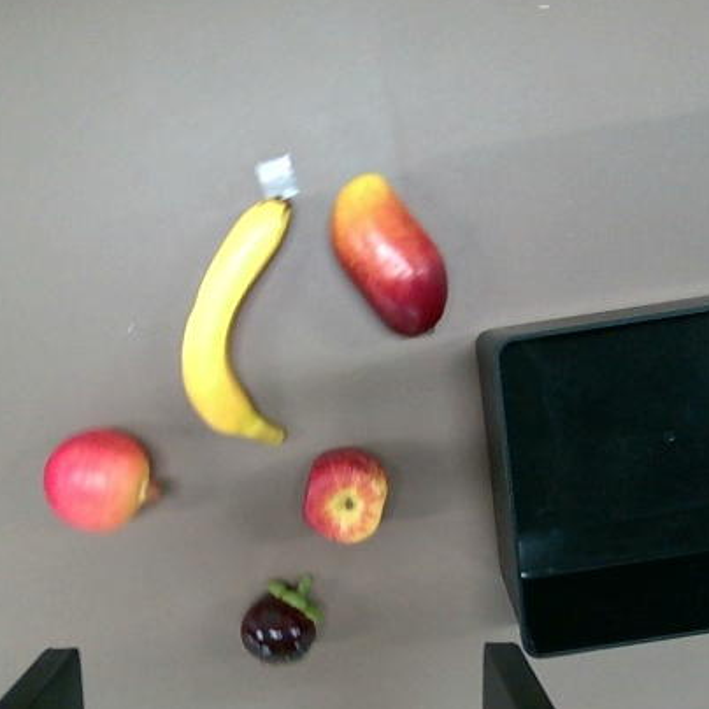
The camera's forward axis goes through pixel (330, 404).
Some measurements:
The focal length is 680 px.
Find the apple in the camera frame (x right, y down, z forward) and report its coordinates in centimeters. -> [1.2, 6.9, 50.4]
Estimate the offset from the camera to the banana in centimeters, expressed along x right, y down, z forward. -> [-8.0, -5.5, 50.2]
